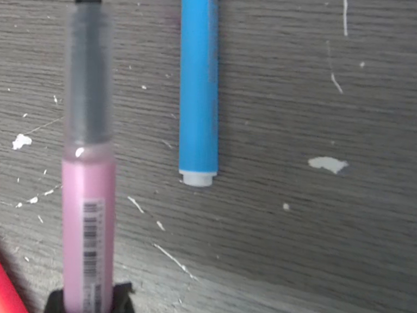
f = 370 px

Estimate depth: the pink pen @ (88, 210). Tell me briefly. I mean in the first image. Close to 7.1 centimeters.
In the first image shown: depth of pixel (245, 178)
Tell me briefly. 17.0 centimeters or so.
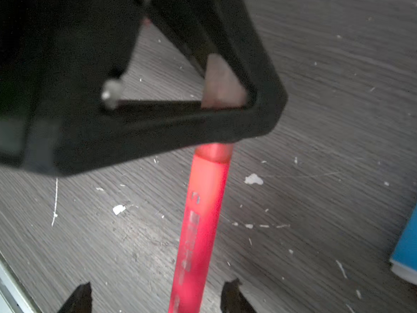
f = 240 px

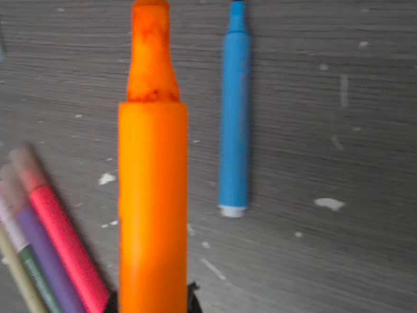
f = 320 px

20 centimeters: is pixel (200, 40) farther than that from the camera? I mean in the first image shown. no
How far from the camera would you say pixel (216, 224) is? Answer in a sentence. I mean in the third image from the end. That's 17.1 centimeters.
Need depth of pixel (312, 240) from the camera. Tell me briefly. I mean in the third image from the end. Depth: 17.1 centimeters.
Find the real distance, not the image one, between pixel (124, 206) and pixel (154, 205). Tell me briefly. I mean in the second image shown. Around 2.7 centimeters.
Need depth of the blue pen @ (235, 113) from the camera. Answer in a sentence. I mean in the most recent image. The camera is 18.2 centimeters from the blue pen @ (235, 113).
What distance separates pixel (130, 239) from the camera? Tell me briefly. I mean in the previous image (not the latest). Looks like 17.8 centimeters.
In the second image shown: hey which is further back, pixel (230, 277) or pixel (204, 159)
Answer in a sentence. My answer is pixel (230, 277).
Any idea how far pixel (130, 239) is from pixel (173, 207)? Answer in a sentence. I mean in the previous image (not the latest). My estimate is 4.3 centimeters.
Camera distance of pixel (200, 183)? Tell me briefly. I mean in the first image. 15.8 centimeters, roughly.
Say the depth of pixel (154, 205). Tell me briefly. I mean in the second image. Depth: 17.8 centimeters.
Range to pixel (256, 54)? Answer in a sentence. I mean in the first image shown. Pixel (256, 54) sits about 16.7 centimeters away.
